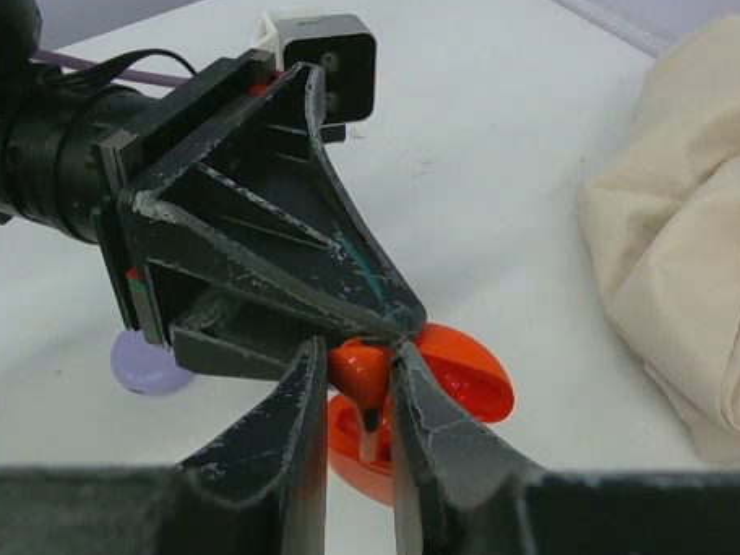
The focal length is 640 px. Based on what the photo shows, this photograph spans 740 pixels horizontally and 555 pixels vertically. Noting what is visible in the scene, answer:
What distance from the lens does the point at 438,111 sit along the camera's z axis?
504 mm

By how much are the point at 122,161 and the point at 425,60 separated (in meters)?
0.43

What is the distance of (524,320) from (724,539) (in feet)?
1.15

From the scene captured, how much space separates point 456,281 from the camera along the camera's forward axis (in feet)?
1.29

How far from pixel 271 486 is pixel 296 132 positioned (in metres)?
0.15

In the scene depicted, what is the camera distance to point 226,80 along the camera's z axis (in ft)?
0.69

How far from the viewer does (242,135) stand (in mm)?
196

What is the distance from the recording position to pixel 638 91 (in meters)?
0.51

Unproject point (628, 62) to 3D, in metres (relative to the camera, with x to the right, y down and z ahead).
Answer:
(0.221, -0.184, 0.539)

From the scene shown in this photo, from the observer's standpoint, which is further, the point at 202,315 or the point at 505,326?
the point at 505,326

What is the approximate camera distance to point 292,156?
8.25 inches

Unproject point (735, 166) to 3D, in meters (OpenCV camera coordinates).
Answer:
(0.190, -0.058, 0.326)

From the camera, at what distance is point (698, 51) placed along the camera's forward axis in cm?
39.0

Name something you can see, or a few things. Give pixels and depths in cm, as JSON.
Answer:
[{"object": "opened red charging case", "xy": [455, 370], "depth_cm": 15.9}]

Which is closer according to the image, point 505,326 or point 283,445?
point 283,445

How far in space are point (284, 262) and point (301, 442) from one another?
92 millimetres

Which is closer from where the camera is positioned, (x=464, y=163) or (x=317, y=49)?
(x=317, y=49)

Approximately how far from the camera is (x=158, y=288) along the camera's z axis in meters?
0.18
